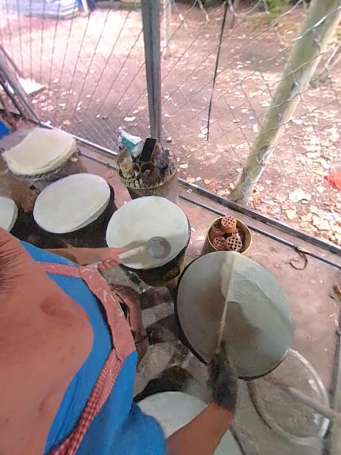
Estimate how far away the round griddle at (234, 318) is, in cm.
57.5
